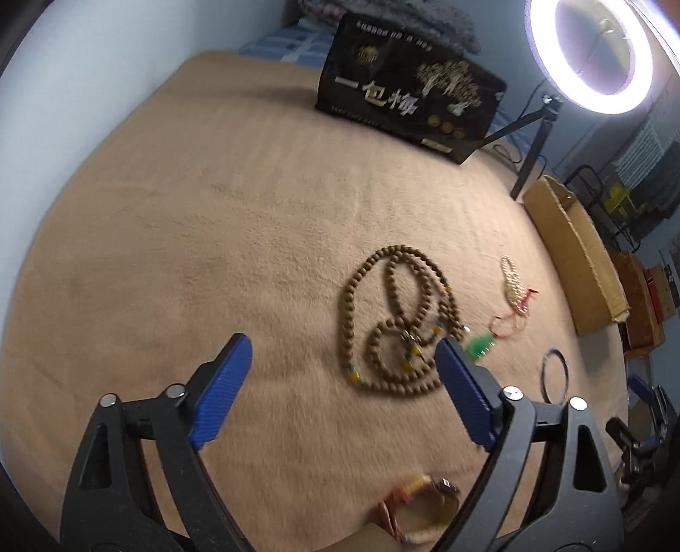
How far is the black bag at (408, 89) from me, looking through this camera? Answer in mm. 274
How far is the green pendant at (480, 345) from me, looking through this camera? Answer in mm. 194
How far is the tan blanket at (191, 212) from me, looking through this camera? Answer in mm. 181
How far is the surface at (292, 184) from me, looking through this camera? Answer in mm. 224
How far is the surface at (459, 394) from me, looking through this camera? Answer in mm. 84
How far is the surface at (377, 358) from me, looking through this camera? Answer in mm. 168
